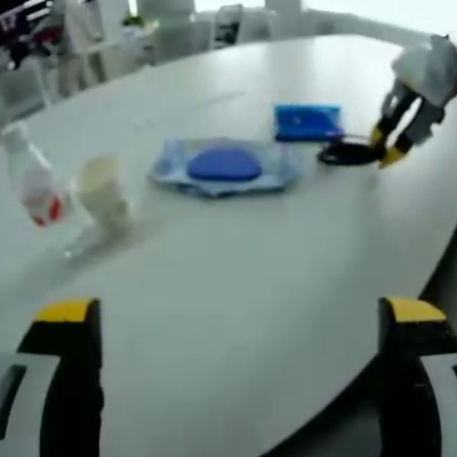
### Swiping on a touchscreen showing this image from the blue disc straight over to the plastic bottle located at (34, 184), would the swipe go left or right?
left

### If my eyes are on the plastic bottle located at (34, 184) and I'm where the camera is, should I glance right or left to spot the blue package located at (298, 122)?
right

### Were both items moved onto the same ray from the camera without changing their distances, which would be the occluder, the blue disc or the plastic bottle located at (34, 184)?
the plastic bottle

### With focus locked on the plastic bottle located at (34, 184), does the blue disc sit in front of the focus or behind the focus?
behind the focus

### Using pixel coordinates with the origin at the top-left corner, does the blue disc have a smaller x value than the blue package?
yes

